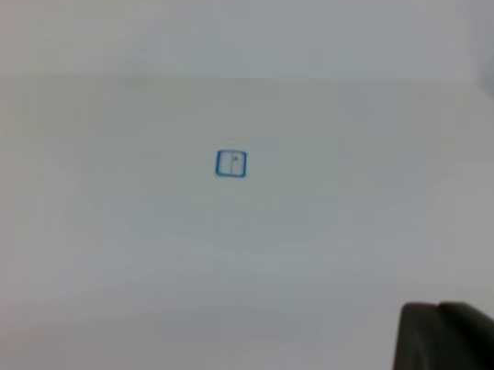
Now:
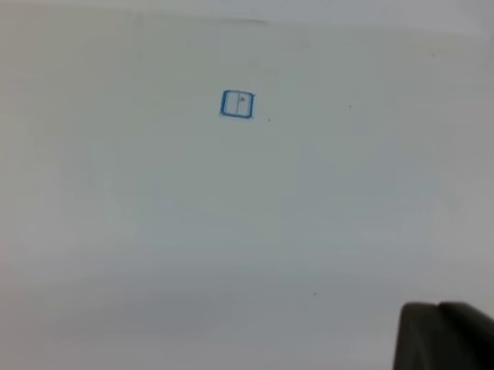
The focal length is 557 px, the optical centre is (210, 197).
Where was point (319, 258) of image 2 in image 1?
[317, 315]
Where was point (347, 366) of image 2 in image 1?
out of view
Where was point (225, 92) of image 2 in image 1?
[219, 153]
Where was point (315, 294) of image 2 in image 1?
[314, 352]
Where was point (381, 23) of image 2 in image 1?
[364, 71]
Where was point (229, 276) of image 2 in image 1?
[230, 340]
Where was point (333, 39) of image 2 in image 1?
[319, 89]
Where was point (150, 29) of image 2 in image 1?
[143, 93]
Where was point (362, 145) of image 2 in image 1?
[352, 196]
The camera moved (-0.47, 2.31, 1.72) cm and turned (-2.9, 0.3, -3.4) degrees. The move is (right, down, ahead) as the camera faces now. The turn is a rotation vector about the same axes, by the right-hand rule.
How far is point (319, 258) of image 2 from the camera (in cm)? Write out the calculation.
In image 1: (317, 315)
Lens distortion: small
Corrected for the turn = (317, 315) rotated by (2.9, -0.3, 3.4) degrees = (307, 292)
Disparity in y = 292 − 258 = 34 px
Pixels from centre = 292 − 197 = 95 px
Depth = (focal length × move down − pixels from centre × move ahead) / disparity = (557 × 2.31 − 95 × 1.72) / 34 = (1286.67 − 163.4) / 34 = 1123.27 / 34 = 33.0 cm
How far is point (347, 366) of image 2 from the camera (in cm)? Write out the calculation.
In image 1: out of view, so can't triangulate
Estimated depth ≈ 28.4 cm
